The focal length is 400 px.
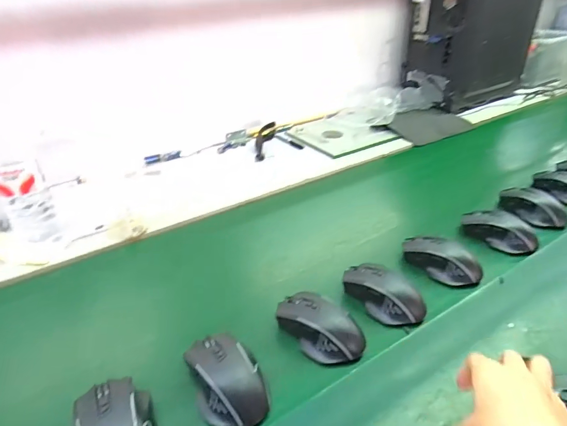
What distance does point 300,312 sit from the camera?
0.491m

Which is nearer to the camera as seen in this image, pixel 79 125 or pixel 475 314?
pixel 475 314

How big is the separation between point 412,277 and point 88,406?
0.455 meters

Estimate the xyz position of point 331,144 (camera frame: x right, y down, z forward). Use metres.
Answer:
(0.118, -0.169, 0.996)

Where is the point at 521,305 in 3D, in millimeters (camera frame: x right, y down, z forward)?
(313, 121, 531)

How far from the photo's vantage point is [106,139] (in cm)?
89.2

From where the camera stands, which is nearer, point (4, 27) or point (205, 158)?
point (4, 27)

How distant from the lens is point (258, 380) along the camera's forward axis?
0.425 meters

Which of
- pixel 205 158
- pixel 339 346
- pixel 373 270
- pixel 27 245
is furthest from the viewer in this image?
pixel 205 158

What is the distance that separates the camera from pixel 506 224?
0.640 metres

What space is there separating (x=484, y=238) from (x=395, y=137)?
1.390 ft

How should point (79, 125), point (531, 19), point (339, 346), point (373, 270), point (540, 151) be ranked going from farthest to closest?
point (540, 151)
point (531, 19)
point (79, 125)
point (373, 270)
point (339, 346)

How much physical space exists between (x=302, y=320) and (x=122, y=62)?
683mm

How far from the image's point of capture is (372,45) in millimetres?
1176

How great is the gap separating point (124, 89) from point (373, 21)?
27.91 inches

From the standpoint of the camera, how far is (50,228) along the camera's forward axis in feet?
2.159

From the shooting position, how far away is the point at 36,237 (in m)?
0.649

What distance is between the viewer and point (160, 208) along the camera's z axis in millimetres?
758

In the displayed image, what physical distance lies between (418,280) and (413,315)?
108 mm

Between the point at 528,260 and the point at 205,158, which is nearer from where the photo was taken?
the point at 528,260

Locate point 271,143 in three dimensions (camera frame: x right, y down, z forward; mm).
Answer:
(-29, -172, 1008)

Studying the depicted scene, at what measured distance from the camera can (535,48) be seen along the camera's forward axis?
4.545 feet

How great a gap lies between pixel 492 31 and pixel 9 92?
3.809 feet
